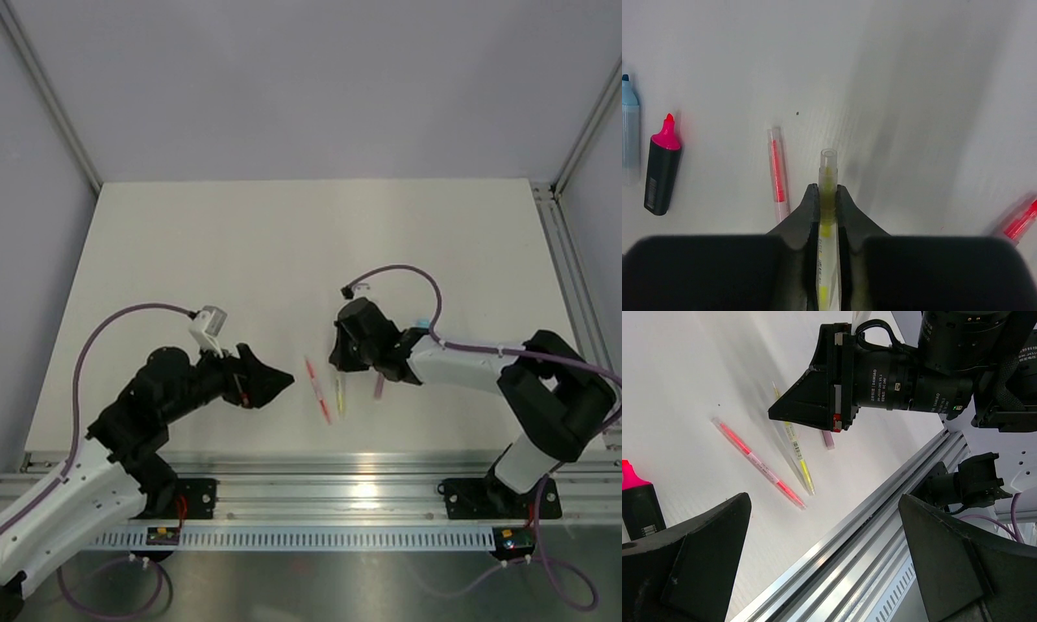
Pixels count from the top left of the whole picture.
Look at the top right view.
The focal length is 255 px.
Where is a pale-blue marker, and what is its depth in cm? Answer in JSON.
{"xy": [628, 133], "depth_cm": 22.9}
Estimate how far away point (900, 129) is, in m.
0.156
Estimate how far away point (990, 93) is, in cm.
13.7
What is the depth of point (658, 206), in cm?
23.2
